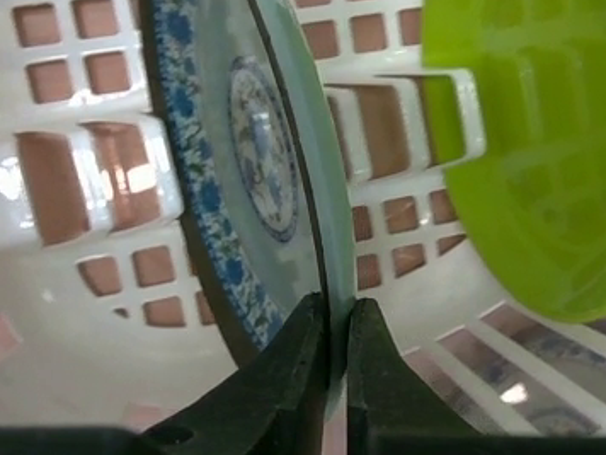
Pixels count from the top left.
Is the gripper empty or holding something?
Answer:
The gripper is holding the edge of a plate.
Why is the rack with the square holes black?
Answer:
The rack isn't black, it is white.
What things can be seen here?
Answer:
Plates, a rack and gripper fingers
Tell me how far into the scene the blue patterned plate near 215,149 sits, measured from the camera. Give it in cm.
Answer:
It's 21.6 cm away.
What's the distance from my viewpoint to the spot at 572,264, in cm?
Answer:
It's about 21.1 cm away.
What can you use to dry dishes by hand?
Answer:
A tea towel
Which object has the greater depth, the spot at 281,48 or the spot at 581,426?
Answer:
That would be the spot at 581,426.
